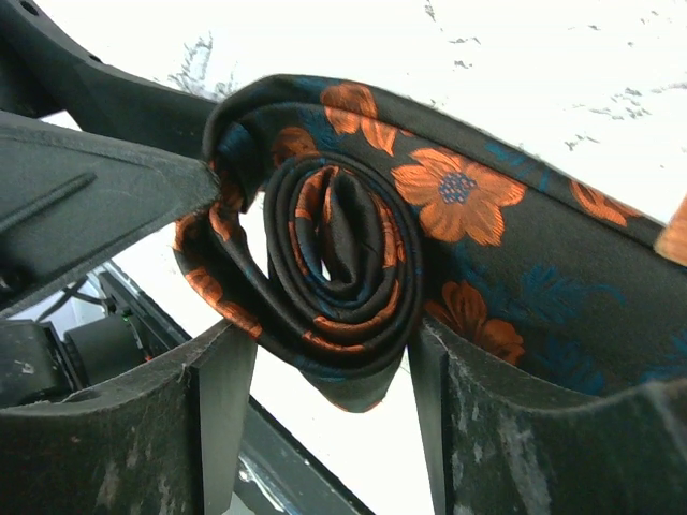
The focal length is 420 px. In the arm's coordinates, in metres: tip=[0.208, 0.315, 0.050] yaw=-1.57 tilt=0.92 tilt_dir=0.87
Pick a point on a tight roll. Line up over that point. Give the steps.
Tight roll: at (334, 269)
Where the gripper would land: (330, 315)
Gap right in the picture ≈ 0.007 m
Gap up in the picture ≈ 0.020 m
Picture right, in the arm's axes = (cos(yaw), sin(yaw)) = (cos(-1.57), sin(-1.57)) = (0.001, -1.000)
Picture up, in the arm's axes = (-sin(yaw), cos(yaw)) = (1.000, 0.001)
Move = gap right · picture right + gap up · picture up = 0.007 · (0.001, -1.000) + 0.020 · (1.000, 0.001) = (0.020, -0.007) m
Goal = tip + move = (0.208, 0.315) + (0.020, -0.007) = (0.228, 0.308) m
Length of the move = √(0.020² + (-0.007)²) = 0.021 m
Lined up before moving (within 0.02 m)? 0.021 ≥ 0.02, so no
